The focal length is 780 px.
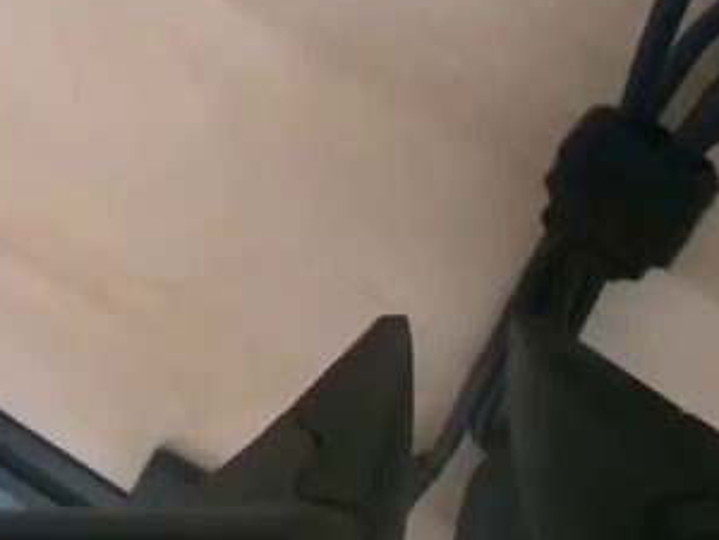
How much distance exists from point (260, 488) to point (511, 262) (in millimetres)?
70

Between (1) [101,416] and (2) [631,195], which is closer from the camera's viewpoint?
(2) [631,195]

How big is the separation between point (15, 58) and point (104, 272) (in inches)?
1.59

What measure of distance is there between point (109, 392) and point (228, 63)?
73mm

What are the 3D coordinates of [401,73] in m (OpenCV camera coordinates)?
(0.006, -0.029, 0.114)

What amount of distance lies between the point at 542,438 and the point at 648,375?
4.1 cm

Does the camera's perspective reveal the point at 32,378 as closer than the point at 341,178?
No

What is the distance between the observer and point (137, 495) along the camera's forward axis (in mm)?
159

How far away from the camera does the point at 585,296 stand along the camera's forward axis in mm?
110

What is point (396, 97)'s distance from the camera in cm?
11.6

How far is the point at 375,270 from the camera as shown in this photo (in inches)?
5.08

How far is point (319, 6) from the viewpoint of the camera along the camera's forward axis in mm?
113

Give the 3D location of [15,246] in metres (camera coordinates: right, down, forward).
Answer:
(-0.065, -0.005, 0.149)

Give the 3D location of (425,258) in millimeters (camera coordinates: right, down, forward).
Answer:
(11, -2, 126)

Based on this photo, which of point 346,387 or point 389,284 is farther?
point 389,284

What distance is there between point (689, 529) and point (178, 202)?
3.91 inches

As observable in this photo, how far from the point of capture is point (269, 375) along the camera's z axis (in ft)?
0.47

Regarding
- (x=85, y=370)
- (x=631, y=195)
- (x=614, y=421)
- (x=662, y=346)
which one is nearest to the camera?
(x=614, y=421)

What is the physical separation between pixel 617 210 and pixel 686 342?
33mm

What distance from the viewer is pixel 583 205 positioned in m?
0.10

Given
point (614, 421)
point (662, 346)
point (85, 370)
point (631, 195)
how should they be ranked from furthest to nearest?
point (85, 370) → point (662, 346) → point (631, 195) → point (614, 421)

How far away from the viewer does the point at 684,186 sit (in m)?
0.10

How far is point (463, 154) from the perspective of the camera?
11.7 cm
